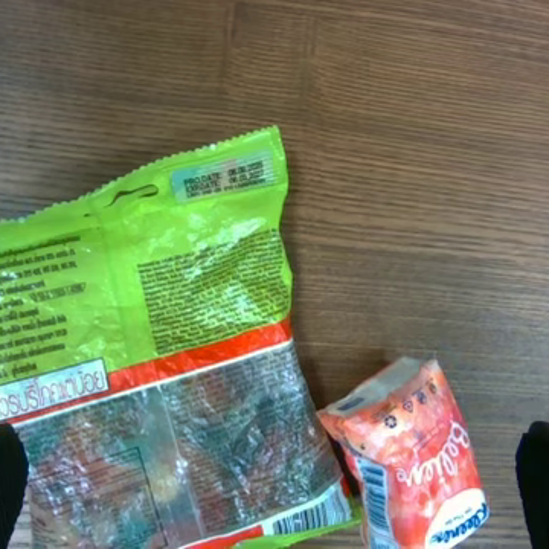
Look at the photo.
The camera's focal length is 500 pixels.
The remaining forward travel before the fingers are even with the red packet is 7.1 centimeters.
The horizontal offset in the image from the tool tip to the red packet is 4.7 centimeters to the right.
